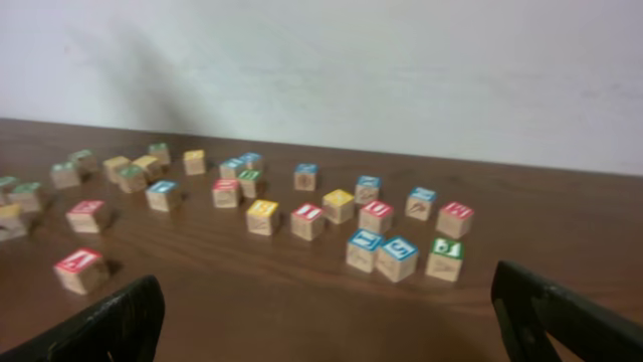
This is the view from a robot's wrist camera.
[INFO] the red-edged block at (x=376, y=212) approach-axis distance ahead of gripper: 272 mm
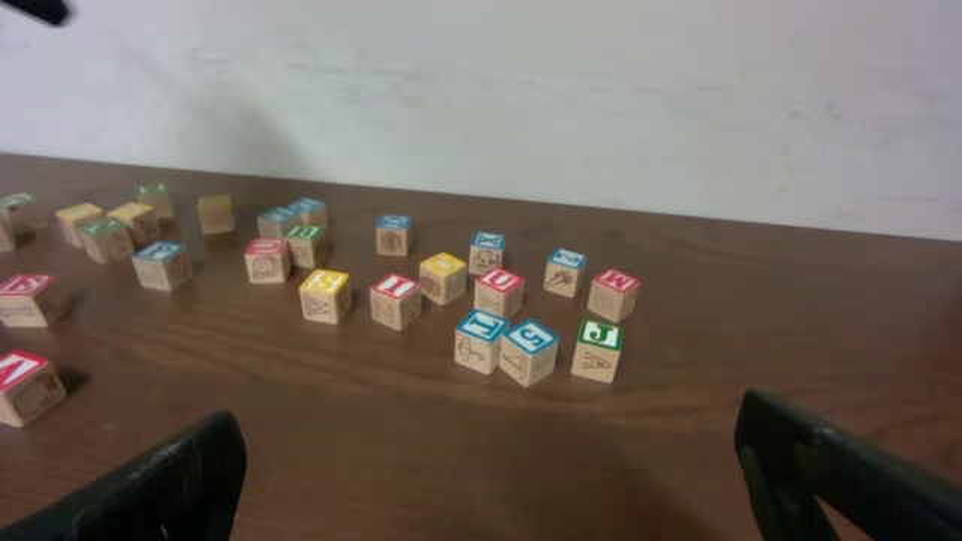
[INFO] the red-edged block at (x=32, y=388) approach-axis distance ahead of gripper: 161 mm
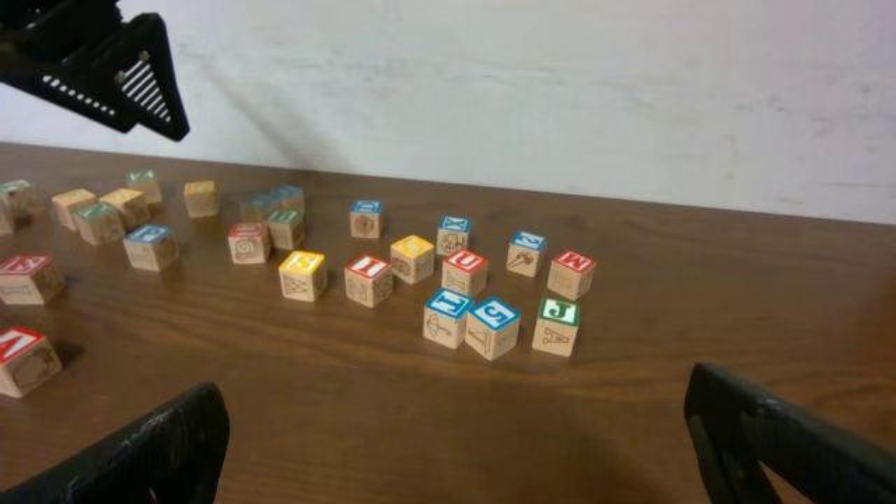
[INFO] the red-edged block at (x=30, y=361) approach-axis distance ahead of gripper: 161 mm
